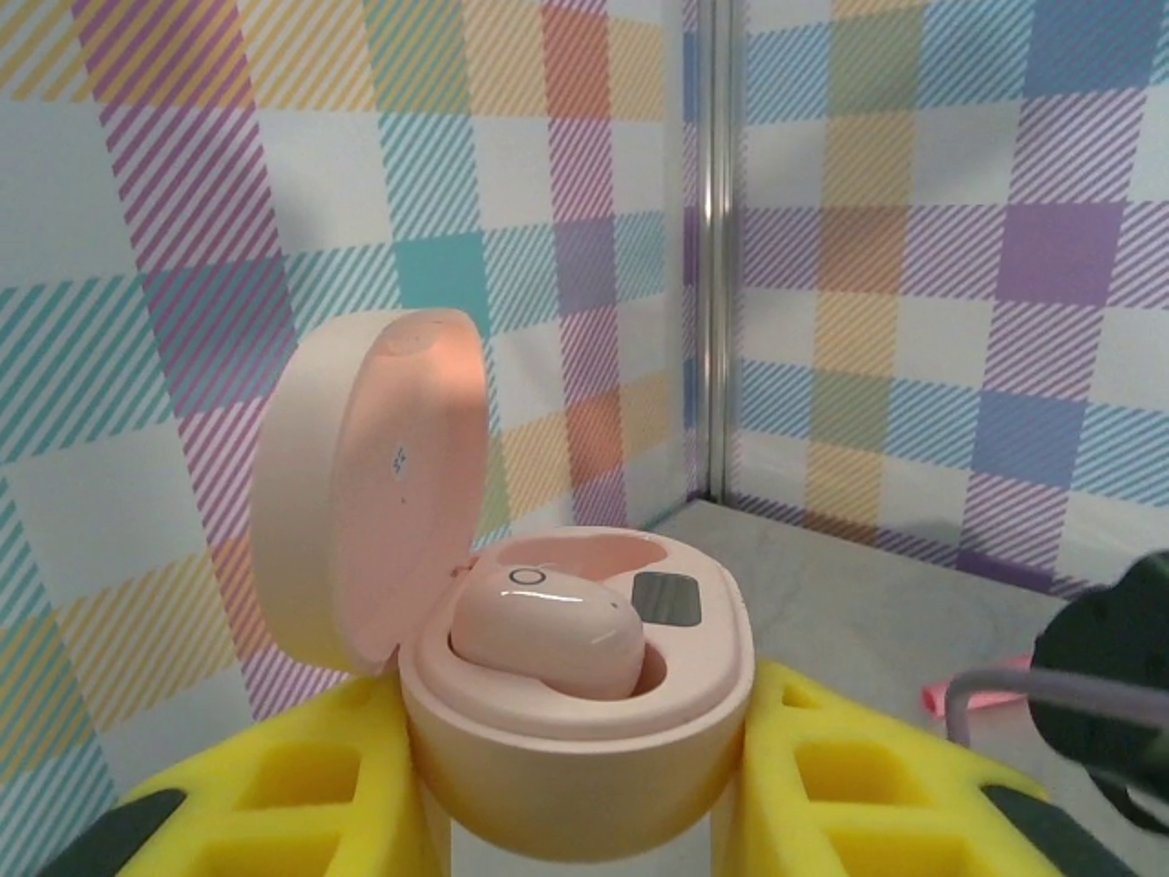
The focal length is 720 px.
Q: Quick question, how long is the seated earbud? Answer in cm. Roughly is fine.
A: 2
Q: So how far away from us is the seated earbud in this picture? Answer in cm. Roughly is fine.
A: 7
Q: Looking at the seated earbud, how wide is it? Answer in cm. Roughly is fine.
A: 1
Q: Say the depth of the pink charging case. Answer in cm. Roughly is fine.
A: 8
